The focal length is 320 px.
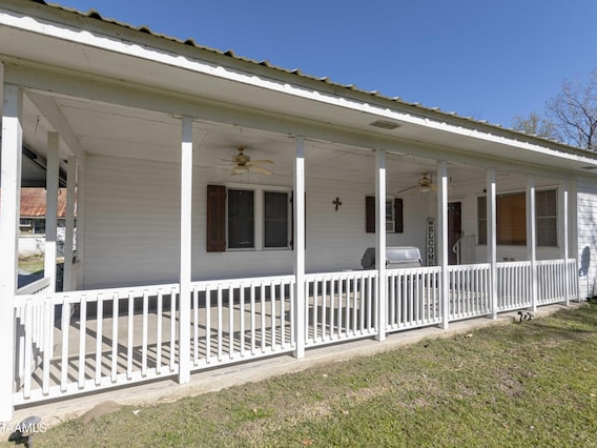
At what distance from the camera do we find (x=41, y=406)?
7.66 ft

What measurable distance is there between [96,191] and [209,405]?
13.5ft

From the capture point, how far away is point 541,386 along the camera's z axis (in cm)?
296

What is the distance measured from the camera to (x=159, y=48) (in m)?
2.24

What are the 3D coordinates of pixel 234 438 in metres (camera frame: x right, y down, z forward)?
(-0.43, 1.45, 2.16)

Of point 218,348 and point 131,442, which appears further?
point 218,348

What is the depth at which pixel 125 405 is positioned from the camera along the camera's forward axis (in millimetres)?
2460

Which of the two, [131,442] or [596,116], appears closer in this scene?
[131,442]

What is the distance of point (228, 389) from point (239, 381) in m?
0.12

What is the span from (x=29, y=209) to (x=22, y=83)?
17.3 m

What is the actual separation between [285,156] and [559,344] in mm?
4559

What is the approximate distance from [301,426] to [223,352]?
4.21 feet

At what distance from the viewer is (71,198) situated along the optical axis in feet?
14.1

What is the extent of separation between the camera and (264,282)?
3.24 metres

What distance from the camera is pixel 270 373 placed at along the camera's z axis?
3089 mm

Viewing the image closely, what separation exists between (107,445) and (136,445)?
0.18 metres

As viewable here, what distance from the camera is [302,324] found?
3.35 meters

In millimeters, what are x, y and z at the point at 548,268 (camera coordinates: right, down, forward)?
(4408, 787, 5763)

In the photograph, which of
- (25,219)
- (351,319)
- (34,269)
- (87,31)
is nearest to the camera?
(87,31)

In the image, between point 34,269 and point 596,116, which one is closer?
point 34,269

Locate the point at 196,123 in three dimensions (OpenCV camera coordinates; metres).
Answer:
(-1.04, -1.02, 3.23)

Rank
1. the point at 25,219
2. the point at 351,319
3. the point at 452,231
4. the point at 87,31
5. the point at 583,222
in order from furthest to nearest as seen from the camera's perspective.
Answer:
the point at 25,219 > the point at 452,231 > the point at 583,222 > the point at 351,319 > the point at 87,31

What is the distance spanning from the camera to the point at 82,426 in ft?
7.26
